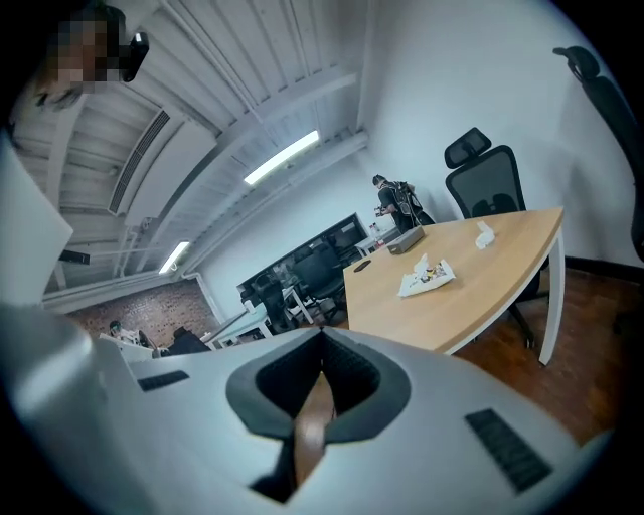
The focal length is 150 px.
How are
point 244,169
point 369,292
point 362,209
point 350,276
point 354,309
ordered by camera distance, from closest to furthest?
point 354,309, point 369,292, point 350,276, point 244,169, point 362,209

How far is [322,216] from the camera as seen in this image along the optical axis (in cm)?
322.3

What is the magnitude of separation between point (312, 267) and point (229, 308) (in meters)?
2.959

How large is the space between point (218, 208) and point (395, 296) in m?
3.691

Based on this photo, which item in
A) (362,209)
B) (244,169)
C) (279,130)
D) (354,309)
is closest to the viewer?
(354,309)

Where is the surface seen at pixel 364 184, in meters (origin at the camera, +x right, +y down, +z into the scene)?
(0.939, -1.498, 3.041)

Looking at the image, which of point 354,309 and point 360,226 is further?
point 360,226

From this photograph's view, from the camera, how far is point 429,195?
1840 mm

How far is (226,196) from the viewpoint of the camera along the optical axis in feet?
9.026

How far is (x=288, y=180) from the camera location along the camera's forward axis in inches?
103.56

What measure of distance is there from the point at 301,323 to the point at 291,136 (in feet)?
11.024

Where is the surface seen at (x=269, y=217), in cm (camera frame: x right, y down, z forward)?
(-118.1, -83.0, 332.0)

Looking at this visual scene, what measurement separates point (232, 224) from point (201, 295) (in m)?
2.558

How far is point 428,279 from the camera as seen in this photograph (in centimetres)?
37.7

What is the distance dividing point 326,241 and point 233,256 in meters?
2.331

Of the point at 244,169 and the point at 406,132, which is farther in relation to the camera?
the point at 244,169

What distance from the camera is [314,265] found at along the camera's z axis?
243.6 cm

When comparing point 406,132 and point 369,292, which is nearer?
point 369,292

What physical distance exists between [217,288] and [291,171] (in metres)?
3.511

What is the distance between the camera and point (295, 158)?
9.564ft

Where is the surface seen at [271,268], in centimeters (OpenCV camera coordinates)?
(-117.3, 32.7, 347.5)

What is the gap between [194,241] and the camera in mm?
3391

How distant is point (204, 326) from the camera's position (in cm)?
332.8
